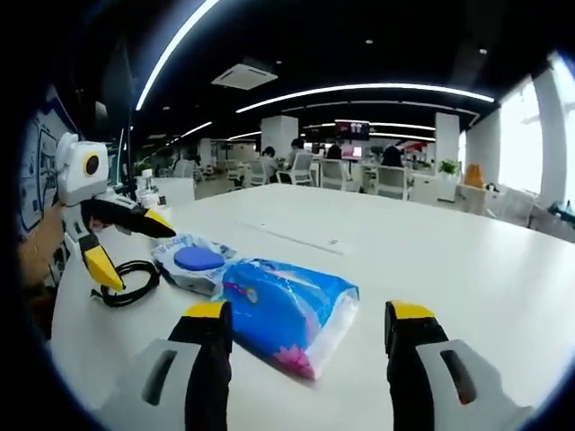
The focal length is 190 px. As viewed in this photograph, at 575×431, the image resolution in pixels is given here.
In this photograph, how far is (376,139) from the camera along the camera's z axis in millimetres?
4553

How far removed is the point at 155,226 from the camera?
0.177 metres

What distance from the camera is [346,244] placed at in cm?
38.9

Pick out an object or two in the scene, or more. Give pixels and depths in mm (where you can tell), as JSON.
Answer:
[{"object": "blue tissue pack", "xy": [287, 305], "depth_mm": 146}, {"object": "bottle", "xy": [145, 191], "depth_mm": 361}, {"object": "white power strip", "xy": [300, 236], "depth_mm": 425}, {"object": "coiled black cable", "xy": [127, 282]}]

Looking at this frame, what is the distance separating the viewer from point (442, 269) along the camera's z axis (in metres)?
0.275

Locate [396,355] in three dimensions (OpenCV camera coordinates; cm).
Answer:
(4.4, 6.5, 6.5)

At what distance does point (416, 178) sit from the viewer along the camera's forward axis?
2493 millimetres

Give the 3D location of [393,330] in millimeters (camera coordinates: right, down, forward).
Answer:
(44, 56, 75)

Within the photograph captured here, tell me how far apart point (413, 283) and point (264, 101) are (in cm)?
487.6

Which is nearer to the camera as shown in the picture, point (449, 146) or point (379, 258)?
point (379, 258)

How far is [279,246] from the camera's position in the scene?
38.0 cm

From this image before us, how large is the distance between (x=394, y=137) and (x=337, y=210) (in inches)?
192.49

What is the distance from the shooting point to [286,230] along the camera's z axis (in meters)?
0.460

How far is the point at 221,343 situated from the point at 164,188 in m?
2.282

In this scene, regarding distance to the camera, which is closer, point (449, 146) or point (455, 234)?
point (455, 234)

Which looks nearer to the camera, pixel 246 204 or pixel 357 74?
pixel 246 204

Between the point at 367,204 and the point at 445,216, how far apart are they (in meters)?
0.319

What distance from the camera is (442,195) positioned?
7.938 feet
